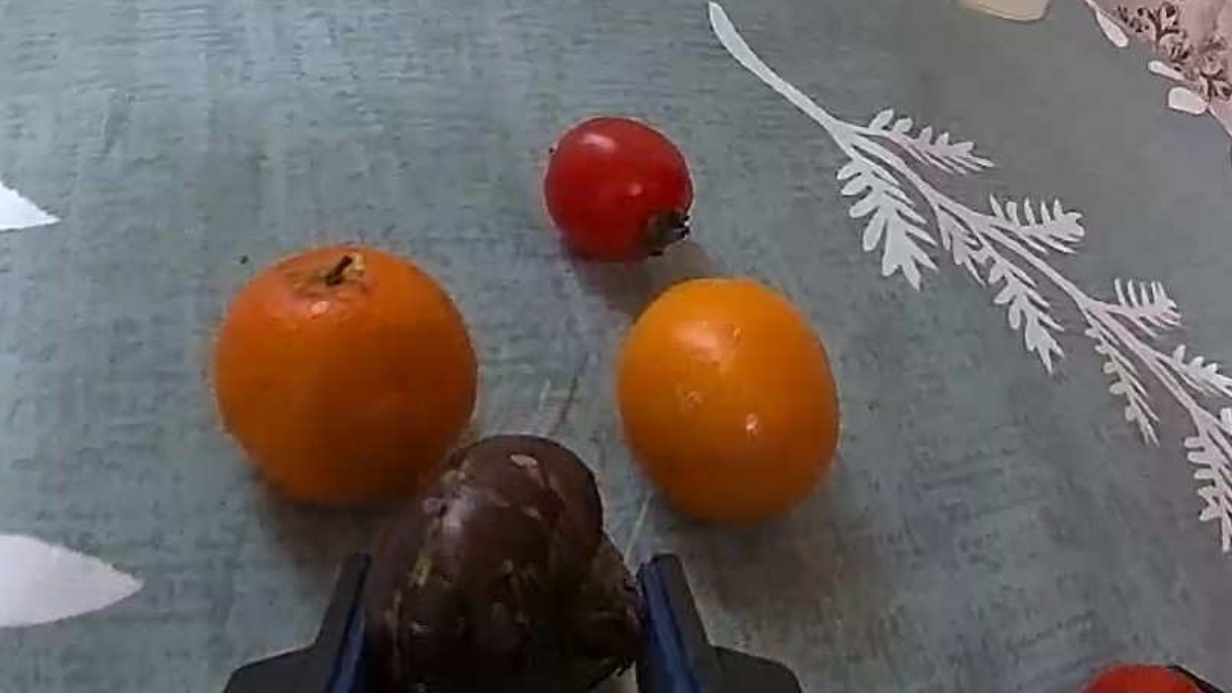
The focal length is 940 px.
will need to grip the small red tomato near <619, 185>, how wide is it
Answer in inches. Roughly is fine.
1in
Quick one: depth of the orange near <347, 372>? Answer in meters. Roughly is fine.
0.13m
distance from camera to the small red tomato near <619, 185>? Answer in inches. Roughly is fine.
7in
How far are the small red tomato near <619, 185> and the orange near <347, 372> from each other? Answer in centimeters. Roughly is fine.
7cm
